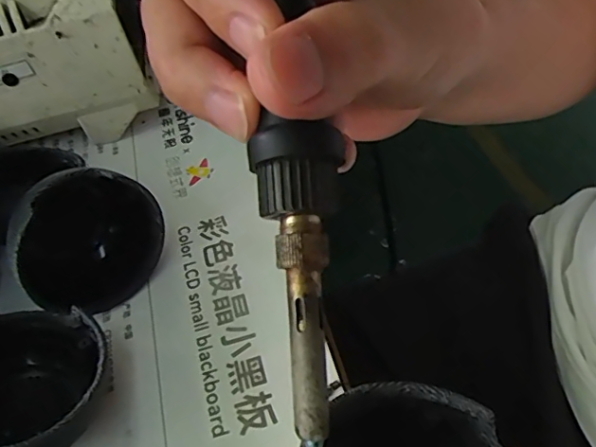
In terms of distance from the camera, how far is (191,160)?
297 mm

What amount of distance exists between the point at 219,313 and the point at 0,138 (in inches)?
6.51

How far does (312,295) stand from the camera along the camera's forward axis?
0.419ft

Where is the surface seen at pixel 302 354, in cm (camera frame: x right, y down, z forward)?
(0.1, 3.1, 12.6)

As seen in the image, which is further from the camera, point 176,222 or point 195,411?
point 176,222

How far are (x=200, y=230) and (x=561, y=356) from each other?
0.738 feet

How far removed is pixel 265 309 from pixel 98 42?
6.09 inches

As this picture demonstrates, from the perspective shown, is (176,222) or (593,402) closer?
(176,222)

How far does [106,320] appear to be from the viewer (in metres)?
0.23

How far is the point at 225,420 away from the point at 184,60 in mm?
132

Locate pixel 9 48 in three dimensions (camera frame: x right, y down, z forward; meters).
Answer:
(-0.137, -0.083, 0.255)

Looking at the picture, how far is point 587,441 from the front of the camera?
0.974 ft

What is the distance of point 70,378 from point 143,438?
1.49 inches

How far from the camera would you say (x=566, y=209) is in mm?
399

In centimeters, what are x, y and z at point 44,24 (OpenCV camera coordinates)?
(-12.0, -9.4, 25.2)

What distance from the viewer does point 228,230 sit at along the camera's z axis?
25.9 centimetres

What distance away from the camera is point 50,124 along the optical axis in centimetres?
29.3

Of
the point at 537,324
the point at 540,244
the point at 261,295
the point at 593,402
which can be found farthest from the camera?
the point at 540,244

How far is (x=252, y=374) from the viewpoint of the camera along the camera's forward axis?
21.1cm

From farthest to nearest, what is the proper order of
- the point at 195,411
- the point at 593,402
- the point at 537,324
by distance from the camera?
1. the point at 537,324
2. the point at 593,402
3. the point at 195,411

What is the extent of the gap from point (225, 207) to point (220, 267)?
36mm

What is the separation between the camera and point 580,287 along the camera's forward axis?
1.072 ft

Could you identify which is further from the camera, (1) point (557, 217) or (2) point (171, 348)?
(1) point (557, 217)
